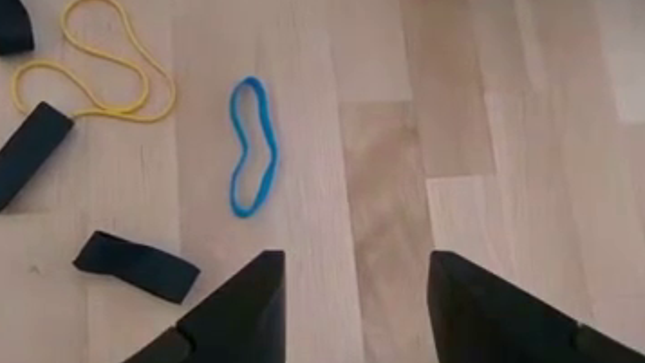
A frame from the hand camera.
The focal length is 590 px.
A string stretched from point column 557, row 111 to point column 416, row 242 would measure 132 millimetres.
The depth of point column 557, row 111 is 376 millimetres.
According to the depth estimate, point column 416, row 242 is 335 millimetres from the camera.
